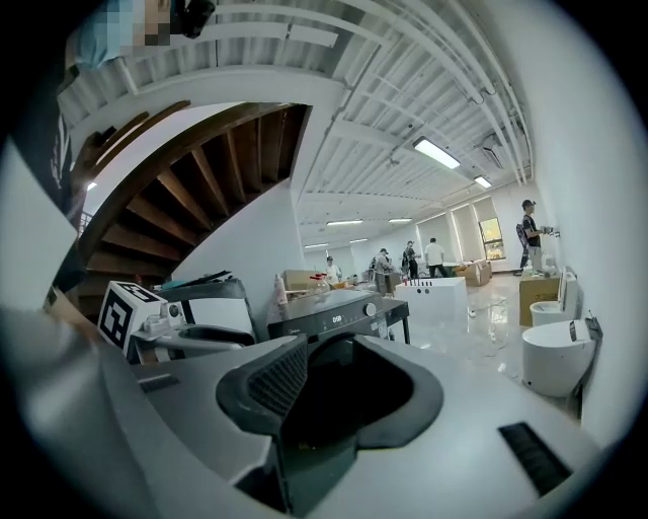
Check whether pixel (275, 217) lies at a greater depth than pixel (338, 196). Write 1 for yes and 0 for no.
0

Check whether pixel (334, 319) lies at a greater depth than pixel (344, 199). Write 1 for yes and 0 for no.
0

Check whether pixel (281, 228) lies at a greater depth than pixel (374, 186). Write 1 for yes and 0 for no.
0

